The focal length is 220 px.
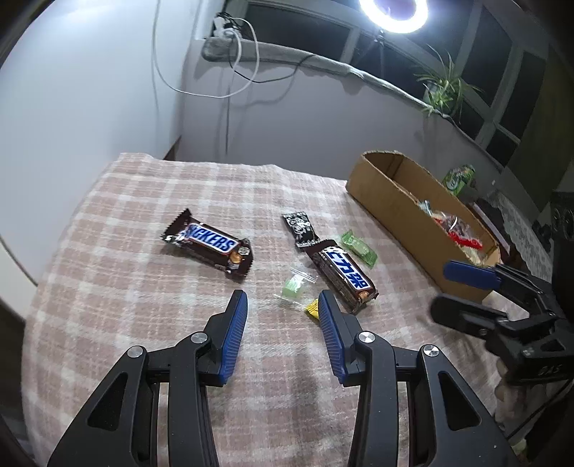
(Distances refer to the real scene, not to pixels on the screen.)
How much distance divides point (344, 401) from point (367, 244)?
0.175 meters

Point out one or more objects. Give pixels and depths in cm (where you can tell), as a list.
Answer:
- green packet (358,247): 23.2 cm
- plant (445,86)
- cardboard box (394,200): 24.4 cm
- black packet (301,225): 22.7 cm
- small clear-wrapped green candy (294,283)

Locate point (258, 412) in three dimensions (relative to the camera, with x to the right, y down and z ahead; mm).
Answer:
(-16, 112, 109)

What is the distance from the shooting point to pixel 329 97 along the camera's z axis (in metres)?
0.558

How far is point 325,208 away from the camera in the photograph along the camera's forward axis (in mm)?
273

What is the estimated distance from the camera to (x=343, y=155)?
2.341 feet

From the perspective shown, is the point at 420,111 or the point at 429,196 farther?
the point at 420,111

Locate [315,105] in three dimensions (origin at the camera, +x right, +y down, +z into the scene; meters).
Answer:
(0.099, -0.407, 0.577)

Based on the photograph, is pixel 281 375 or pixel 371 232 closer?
pixel 281 375

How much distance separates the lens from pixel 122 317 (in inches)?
4.92

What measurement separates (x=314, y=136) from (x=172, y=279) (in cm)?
64.4

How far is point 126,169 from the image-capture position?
0.743 feet

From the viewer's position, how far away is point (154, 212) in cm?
20.0

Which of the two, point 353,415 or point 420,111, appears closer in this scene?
point 353,415

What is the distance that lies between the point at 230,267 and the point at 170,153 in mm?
633

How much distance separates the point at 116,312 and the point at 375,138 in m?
0.815

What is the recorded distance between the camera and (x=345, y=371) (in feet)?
0.202

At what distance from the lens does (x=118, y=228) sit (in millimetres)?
174
